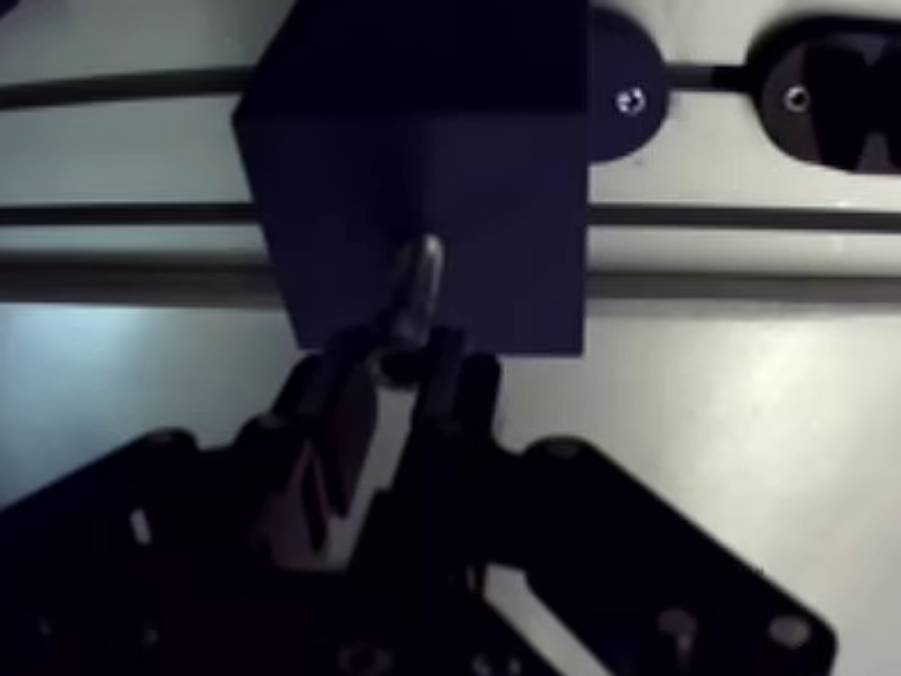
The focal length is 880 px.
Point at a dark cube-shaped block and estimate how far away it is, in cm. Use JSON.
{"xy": [411, 111], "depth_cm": 17.3}
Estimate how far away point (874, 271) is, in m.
0.293
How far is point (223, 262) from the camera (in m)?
0.295
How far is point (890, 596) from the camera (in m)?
0.419
